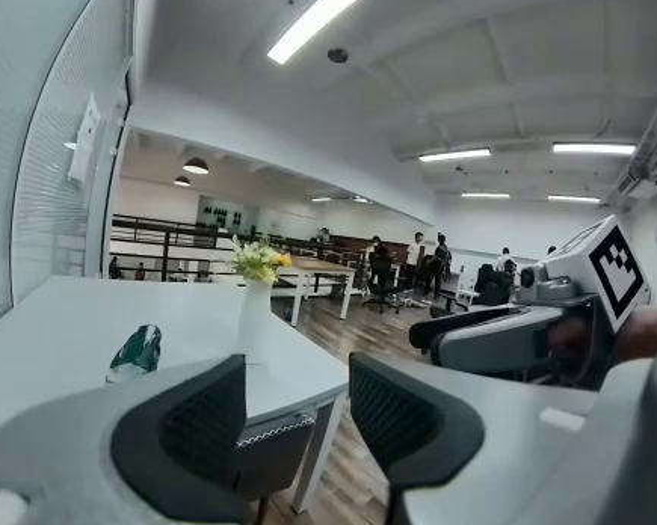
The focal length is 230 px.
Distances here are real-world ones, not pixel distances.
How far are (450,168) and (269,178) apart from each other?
14.240ft

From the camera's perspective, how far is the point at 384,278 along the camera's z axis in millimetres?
3905

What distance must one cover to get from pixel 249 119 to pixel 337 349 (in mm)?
3252

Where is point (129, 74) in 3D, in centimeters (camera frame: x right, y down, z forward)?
(-182.1, -175.0, 122.0)

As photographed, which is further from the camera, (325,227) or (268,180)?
(325,227)

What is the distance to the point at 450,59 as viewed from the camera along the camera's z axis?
217.8 cm

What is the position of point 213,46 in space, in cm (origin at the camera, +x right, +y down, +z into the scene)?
(-156.0, -309.3, 215.8)

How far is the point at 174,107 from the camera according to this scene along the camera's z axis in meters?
2.101

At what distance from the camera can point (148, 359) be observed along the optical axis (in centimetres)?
38.8

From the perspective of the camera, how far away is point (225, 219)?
15.340 ft

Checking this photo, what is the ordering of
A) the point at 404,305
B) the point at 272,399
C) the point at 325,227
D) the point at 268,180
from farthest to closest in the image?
the point at 325,227, the point at 268,180, the point at 404,305, the point at 272,399

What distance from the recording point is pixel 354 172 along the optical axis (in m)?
4.184

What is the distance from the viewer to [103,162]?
4.346 ft

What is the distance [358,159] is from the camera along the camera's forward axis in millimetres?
4183

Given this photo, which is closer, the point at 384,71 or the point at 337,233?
the point at 384,71

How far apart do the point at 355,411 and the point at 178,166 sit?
541.4 centimetres

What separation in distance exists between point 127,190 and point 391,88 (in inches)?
208.75

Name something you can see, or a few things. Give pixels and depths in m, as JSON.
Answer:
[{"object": "chair", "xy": [272, 442], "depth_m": 0.313}]
